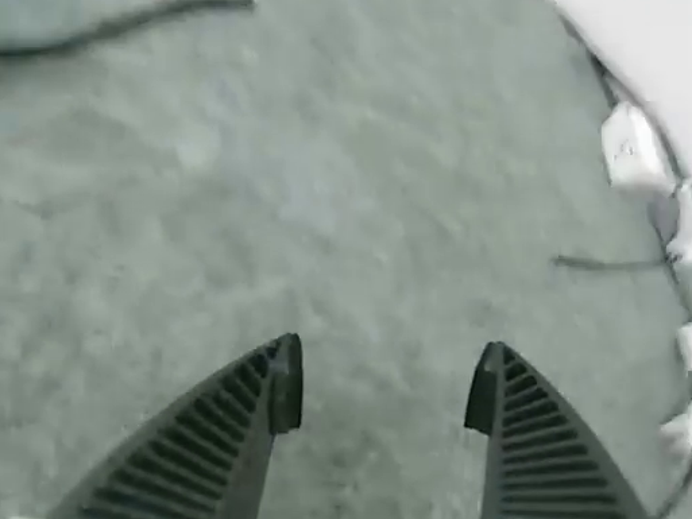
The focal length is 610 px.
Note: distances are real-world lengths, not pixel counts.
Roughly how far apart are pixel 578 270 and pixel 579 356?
0.052 meters

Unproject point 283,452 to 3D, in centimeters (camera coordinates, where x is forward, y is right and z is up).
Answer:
(23.0, -2.3, -7.2)

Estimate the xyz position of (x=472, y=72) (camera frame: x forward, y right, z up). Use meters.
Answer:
(0.359, 0.076, 0.112)

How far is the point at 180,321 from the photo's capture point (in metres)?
0.222

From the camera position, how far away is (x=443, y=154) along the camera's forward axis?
0.324 meters

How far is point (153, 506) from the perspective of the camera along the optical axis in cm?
8.2

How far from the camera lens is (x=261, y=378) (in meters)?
0.117

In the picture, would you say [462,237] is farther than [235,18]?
Yes

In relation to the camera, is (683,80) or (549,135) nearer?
(549,135)

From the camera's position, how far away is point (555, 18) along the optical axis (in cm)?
42.7

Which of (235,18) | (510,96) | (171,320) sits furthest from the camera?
(510,96)

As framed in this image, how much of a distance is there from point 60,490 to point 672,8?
51.3 cm

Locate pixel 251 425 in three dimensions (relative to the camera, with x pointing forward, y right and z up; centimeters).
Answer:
(10.3, -1.6, -2.8)

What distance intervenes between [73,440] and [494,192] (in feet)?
0.789

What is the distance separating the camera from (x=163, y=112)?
9.52 inches

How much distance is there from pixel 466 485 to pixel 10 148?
0.226m

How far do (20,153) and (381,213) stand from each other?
151 millimetres

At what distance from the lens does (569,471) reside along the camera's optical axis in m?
0.090

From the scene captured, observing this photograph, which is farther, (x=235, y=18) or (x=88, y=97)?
(x=235, y=18)

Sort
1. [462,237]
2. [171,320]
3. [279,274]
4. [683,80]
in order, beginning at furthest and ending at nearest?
1. [683,80]
2. [462,237]
3. [279,274]
4. [171,320]

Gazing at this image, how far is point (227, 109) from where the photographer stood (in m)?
0.258

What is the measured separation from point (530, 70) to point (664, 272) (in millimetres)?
163

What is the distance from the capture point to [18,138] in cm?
21.0
